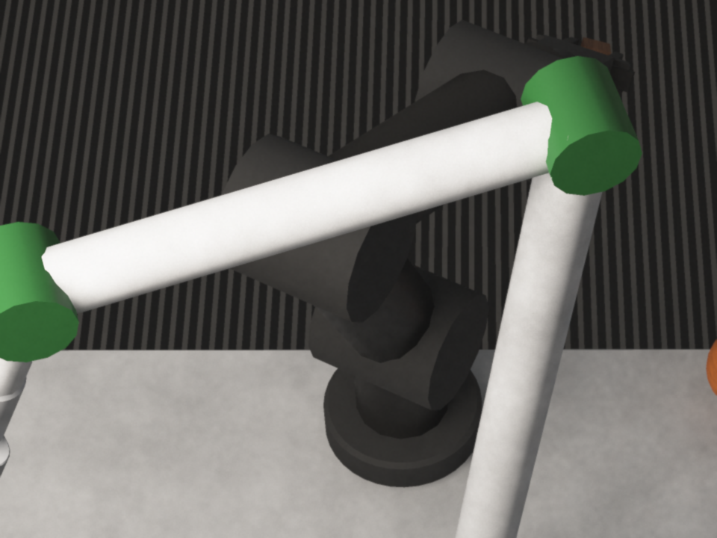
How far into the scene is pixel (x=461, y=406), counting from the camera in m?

2.12 m

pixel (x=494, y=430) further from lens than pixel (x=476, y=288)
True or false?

false

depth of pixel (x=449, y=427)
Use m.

2.11 m

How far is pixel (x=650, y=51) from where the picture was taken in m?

3.68 m

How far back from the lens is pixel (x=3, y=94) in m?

3.68 m

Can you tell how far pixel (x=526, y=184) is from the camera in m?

3.54 m

